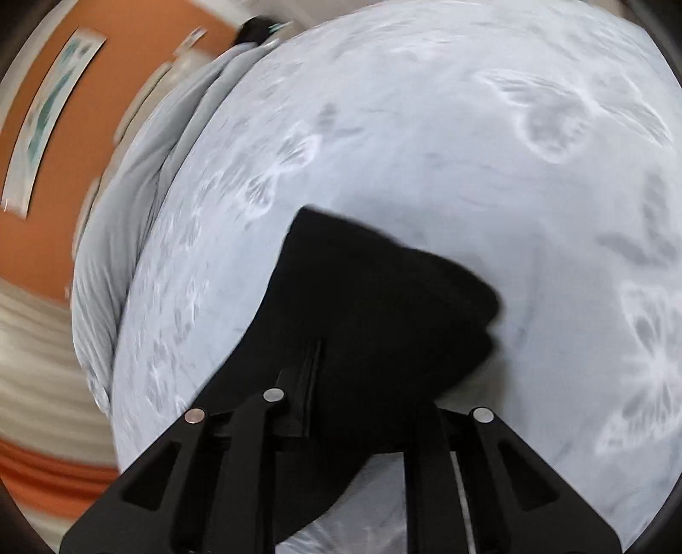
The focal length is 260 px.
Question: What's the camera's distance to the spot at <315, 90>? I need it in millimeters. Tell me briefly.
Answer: It's about 243 millimetres away.

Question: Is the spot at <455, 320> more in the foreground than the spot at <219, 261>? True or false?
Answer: True.

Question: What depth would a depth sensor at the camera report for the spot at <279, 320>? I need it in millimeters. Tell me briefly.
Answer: It's about 146 millimetres away.

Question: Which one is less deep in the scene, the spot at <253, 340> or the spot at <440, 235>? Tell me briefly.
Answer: The spot at <440, 235> sits closer.

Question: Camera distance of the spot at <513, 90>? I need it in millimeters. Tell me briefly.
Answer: Roughly 101 millimetres from the viewpoint.

